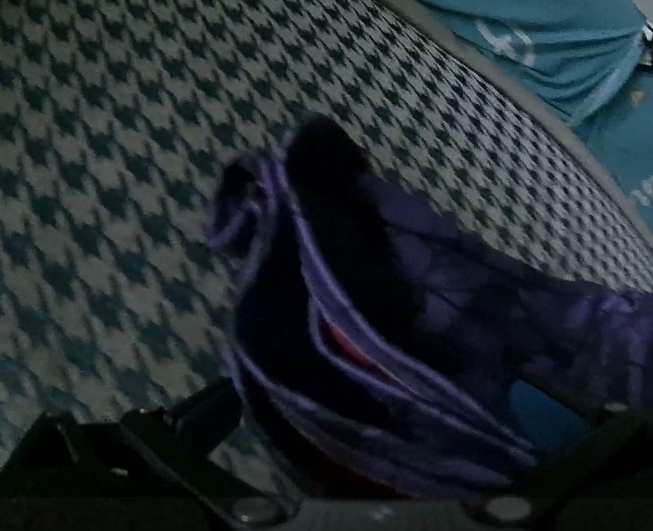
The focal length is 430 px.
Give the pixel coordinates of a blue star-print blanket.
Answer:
(574, 0)

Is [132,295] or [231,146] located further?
[231,146]

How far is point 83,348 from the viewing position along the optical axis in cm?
14.9

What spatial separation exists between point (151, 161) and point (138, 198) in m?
0.02

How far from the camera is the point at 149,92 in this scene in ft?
0.66

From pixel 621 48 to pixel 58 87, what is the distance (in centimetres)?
49.2

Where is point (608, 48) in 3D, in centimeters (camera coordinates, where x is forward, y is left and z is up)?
(33.7, -28.7, 23.5)

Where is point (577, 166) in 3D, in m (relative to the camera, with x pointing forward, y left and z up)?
(0.414, -0.278, 0.115)

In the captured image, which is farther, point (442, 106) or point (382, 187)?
point (442, 106)

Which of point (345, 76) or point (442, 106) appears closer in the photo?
point (345, 76)

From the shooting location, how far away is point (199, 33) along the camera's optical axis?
228mm

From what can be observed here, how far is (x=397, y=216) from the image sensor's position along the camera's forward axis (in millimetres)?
202

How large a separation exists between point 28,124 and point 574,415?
244 mm

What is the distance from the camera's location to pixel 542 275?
0.831 ft

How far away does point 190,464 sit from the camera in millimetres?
75

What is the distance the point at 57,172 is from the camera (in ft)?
0.54

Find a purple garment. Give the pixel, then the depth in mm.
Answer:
(430, 300), 205 mm

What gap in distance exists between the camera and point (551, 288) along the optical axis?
25.7cm

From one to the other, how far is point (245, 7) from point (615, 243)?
0.42 metres

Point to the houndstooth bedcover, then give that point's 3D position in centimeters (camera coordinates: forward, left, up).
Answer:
[84,144], at (17.7, 11.7, 5.8)
